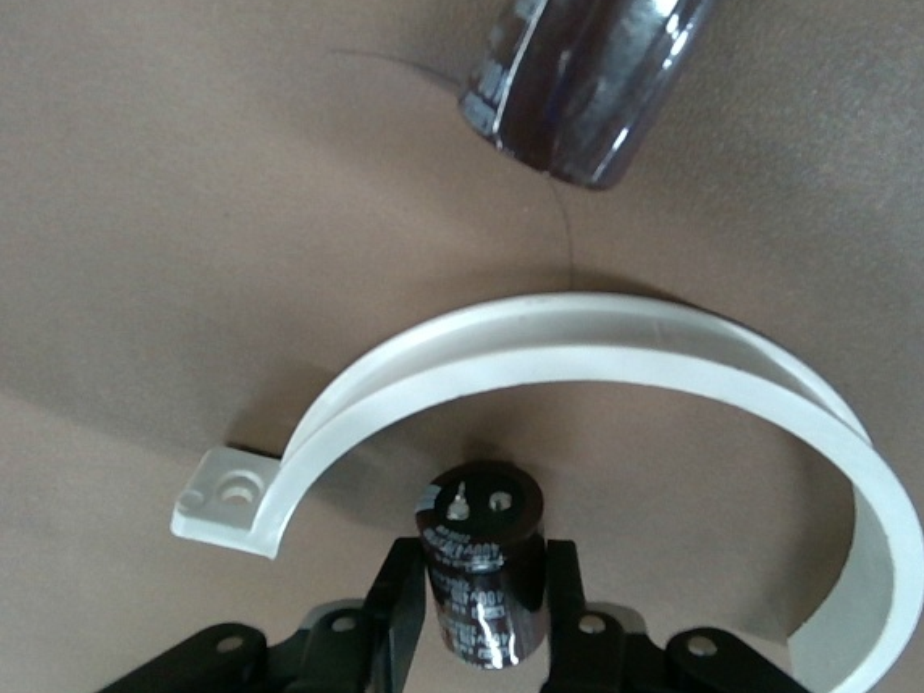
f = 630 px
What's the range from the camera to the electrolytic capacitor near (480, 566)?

Roughly 13.5 centimetres.

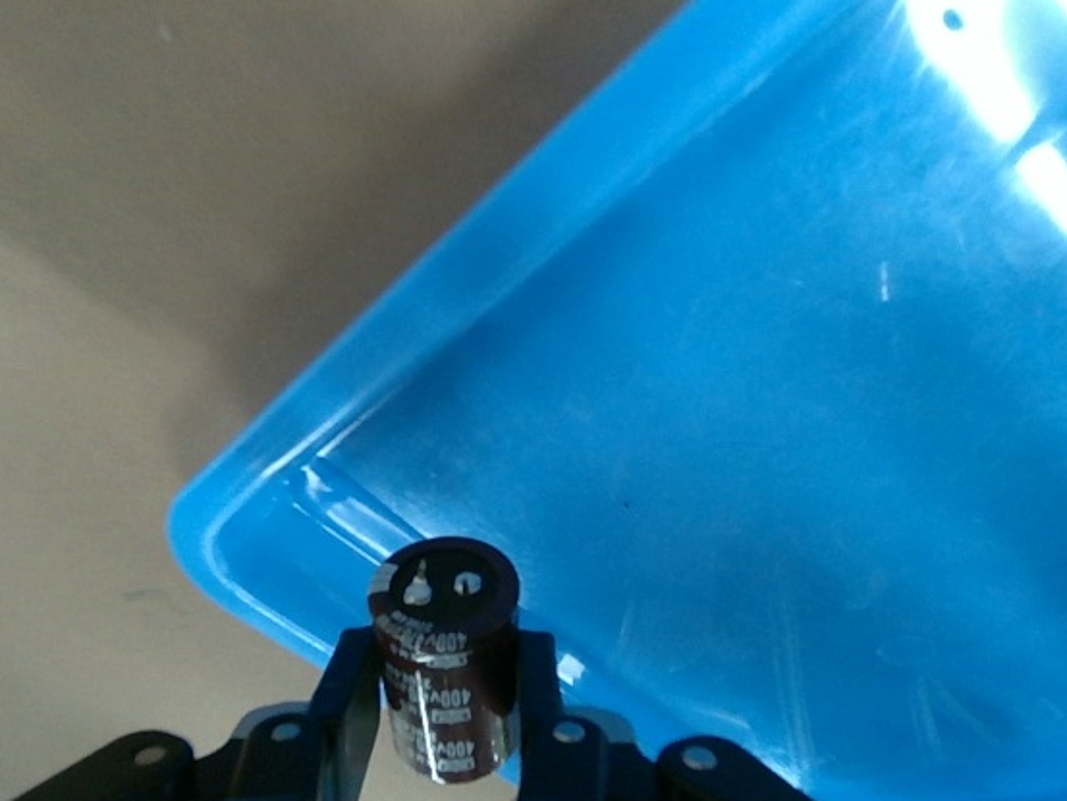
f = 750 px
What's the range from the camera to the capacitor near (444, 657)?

Roughly 13.8 centimetres.

